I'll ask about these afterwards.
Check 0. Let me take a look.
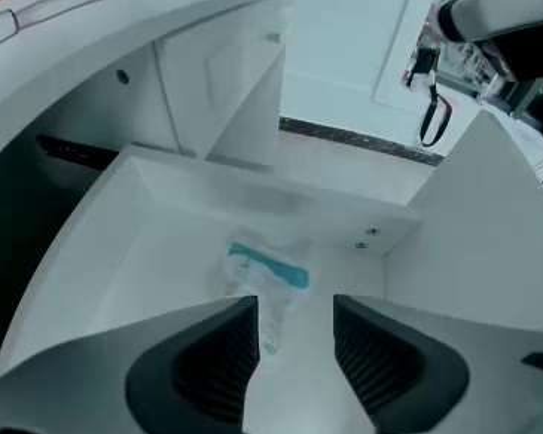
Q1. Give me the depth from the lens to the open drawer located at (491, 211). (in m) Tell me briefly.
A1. Estimated at 0.100 m.

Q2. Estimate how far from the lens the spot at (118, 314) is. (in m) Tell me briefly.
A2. Approximately 0.203 m.

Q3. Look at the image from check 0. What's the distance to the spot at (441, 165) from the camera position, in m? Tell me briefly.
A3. Depth: 0.159 m.

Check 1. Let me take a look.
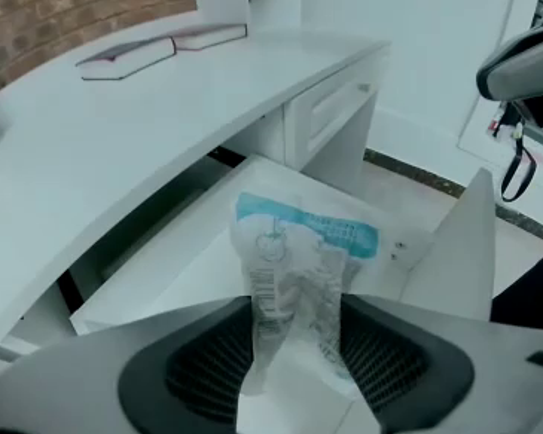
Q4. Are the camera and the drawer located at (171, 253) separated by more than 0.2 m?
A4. yes

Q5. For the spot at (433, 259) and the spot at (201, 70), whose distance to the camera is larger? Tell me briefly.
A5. The spot at (201, 70) is further.

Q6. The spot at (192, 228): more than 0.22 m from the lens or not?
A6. yes

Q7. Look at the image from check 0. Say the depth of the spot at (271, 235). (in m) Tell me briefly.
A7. I'd estimate 0.249 m.

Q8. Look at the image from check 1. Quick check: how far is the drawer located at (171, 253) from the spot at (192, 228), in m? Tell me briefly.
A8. Roughly 0.045 m.

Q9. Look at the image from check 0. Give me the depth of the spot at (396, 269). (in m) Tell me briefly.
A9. Approximately 0.208 m.

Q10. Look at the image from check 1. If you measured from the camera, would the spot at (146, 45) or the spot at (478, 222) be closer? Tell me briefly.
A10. The spot at (478, 222), I think.

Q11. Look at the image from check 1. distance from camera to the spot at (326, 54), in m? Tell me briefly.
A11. I'd say 0.350 m.

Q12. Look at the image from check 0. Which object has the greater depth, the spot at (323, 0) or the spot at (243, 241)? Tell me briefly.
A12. The spot at (323, 0) is the more distant one.

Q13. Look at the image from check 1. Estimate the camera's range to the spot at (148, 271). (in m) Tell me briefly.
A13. 0.286 m or so.

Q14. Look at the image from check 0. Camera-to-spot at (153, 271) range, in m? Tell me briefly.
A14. I'd say 0.227 m.

